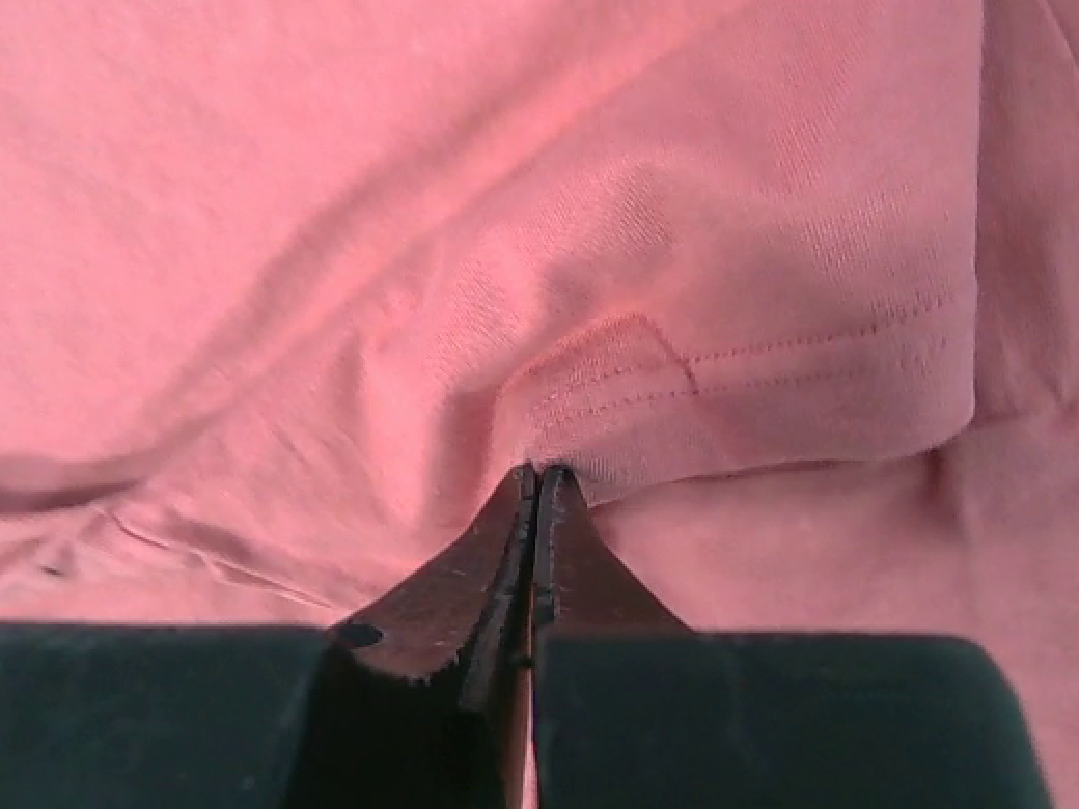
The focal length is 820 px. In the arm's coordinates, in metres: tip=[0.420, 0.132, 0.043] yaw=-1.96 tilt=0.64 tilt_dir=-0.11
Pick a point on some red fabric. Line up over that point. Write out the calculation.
Red fabric: pixel (791, 214)
Where the gripper would land: (574, 438)
Error right in the image ≈ 0.041 m
Error up in the image ≈ 0.049 m
Image right, in the arm's axes = (cos(yaw), sin(yaw)) = (cos(-1.96), sin(-1.96)) = (-0.379, -0.925)
Image up, in the arm's axes = (-sin(yaw), cos(yaw)) = (0.925, -0.379)
Move = error right × image right + error up × image up = 0.041 × (-0.379, -0.925) + 0.049 × (0.925, -0.379) = (0.030, -0.056) m
New position = tip + move = (0.420, 0.132) + (0.030, -0.056) = (0.450, 0.076) m
Distance to move = √(0.030² + (-0.056)²) = 0.064 m
Lined up before the move (within 0.02 m)? 0.064 ≥ 0.02, so no
